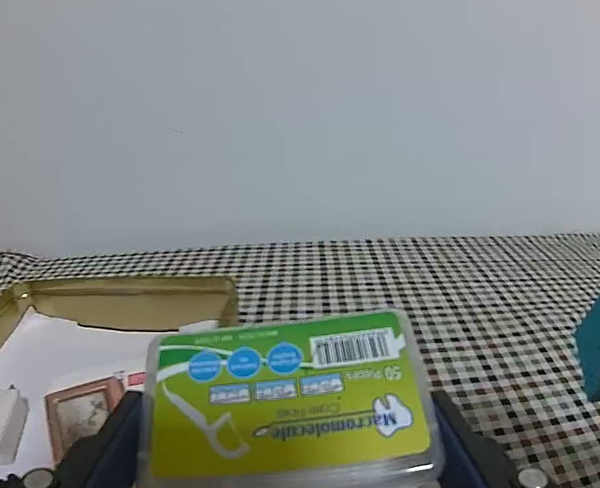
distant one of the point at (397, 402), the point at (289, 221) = point at (289, 221)
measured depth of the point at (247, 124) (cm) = 45.3
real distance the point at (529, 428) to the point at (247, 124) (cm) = 40.6
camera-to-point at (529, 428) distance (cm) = 21.5
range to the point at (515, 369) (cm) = 26.8
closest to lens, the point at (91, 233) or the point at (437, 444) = point at (437, 444)
